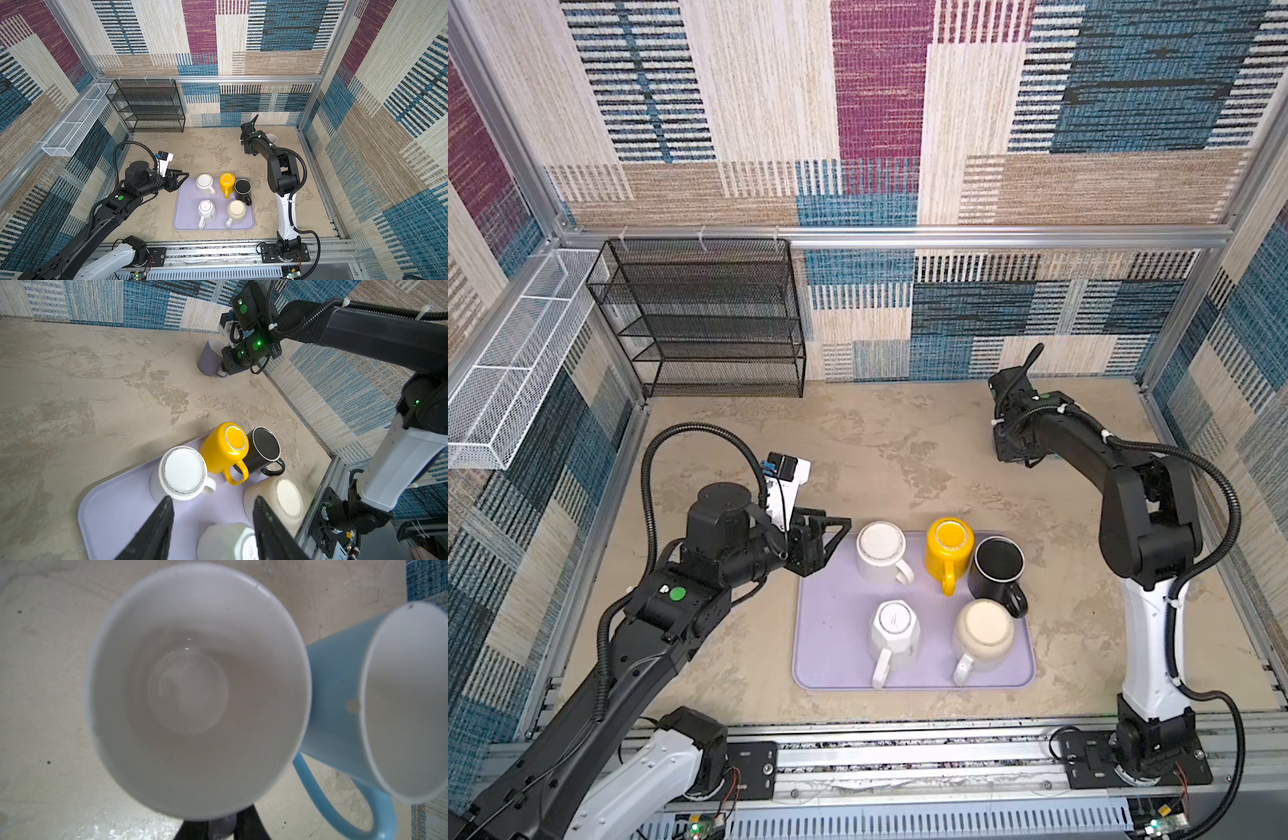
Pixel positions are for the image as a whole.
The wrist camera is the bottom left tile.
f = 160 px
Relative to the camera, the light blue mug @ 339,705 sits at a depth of 6.5 cm.
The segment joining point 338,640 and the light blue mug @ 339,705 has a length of 3.3 cm.
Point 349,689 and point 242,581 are 5.7 cm apart.
